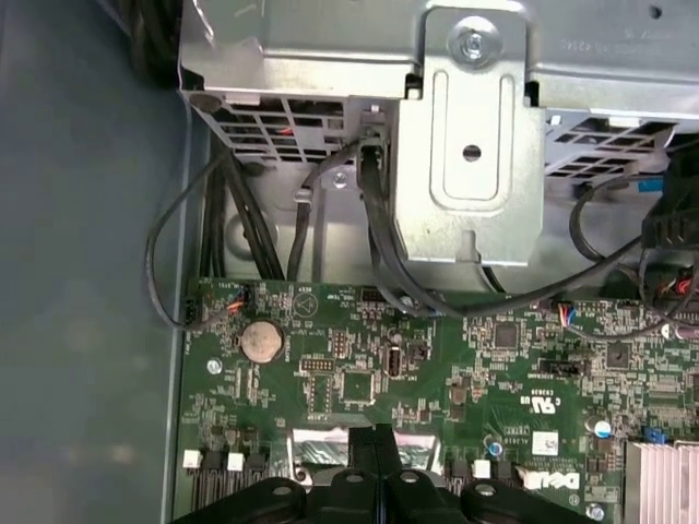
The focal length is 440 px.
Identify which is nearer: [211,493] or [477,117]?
[477,117]

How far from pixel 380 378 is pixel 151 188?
13.8cm

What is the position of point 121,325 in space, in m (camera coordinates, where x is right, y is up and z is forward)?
(-0.084, -0.022, 0.161)

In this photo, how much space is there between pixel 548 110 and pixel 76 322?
0.17 m

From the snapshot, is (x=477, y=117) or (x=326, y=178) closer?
(x=477, y=117)

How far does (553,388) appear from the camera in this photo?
21.8 centimetres

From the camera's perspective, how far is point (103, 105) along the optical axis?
0.461 ft

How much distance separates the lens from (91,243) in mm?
138

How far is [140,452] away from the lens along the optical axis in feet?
0.59

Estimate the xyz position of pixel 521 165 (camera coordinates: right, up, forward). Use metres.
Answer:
(0.056, 0.033, 0.140)

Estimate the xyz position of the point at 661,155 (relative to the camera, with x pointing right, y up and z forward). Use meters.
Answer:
(0.132, 0.047, 0.181)

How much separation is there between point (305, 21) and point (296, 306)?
128 mm

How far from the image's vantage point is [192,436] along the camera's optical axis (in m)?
0.22

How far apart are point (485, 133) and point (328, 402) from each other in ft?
0.48

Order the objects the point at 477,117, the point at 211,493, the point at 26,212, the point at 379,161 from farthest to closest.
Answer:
1. the point at 211,493
2. the point at 379,161
3. the point at 477,117
4. the point at 26,212

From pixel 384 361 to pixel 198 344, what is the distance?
9.4 cm

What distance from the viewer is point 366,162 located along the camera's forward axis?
160 mm

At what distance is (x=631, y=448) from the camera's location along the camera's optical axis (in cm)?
21.3

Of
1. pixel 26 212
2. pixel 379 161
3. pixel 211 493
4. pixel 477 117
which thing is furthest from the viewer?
pixel 211 493

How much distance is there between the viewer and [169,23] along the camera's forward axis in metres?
0.14

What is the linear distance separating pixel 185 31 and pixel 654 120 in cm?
16.2

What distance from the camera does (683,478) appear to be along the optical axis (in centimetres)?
20.9

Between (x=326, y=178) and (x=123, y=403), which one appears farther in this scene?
(x=326, y=178)
